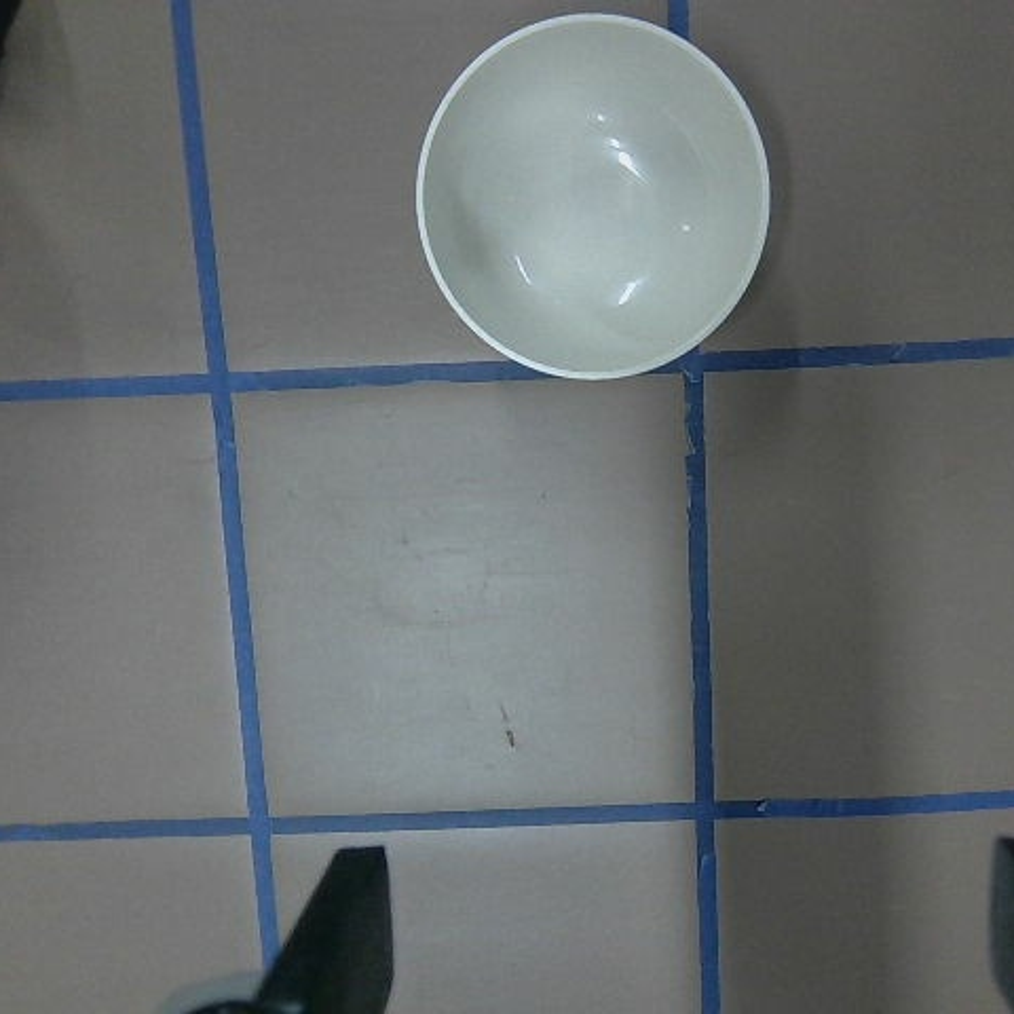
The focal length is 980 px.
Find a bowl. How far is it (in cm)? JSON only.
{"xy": [594, 189], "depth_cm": 48.1}
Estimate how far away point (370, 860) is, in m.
0.140
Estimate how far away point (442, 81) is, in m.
0.480
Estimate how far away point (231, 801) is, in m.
0.529
